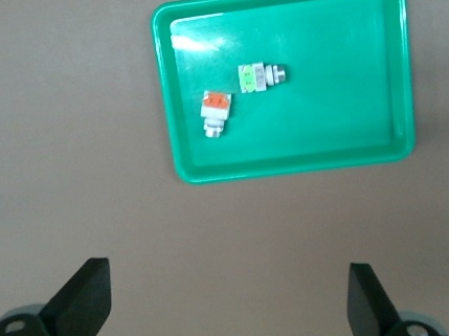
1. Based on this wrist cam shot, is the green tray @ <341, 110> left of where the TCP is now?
no
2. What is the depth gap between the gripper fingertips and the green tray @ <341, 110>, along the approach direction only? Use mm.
422
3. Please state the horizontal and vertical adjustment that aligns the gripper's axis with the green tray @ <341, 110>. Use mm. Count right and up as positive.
132, 58
